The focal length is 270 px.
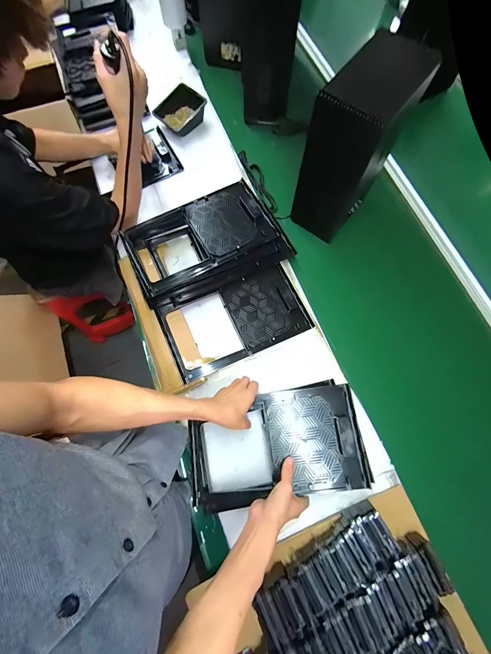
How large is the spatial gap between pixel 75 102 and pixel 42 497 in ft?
3.67

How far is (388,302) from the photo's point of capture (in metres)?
0.71

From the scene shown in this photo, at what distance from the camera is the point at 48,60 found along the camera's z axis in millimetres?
996

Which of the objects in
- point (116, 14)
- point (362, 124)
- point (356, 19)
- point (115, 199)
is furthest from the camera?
point (356, 19)

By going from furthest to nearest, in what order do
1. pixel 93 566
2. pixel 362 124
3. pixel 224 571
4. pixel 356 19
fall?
pixel 356 19 → pixel 362 124 → pixel 224 571 → pixel 93 566

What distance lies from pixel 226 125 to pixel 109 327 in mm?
1050

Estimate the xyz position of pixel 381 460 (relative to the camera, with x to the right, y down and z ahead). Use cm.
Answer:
(29.7, 29.2, 59.5)

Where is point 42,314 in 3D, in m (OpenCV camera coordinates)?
(-0.959, -0.057, 1.287)

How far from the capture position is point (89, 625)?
0.19 m

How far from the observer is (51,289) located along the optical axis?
0.96 meters

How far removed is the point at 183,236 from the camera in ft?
2.54

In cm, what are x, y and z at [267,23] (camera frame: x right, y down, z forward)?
(6.0, -82.7, 73.9)

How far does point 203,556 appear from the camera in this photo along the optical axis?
55.8 centimetres

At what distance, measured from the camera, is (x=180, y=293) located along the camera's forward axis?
0.66m

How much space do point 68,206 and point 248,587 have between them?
0.76m

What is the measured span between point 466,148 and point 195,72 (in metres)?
0.97

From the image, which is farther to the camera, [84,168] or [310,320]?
[84,168]

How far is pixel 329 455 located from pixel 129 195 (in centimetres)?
75.7

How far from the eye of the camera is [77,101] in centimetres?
85.1

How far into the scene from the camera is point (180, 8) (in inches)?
35.24

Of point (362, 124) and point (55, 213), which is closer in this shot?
point (362, 124)

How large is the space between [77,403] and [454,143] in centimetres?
131.9

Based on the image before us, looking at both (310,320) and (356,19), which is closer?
(310,320)
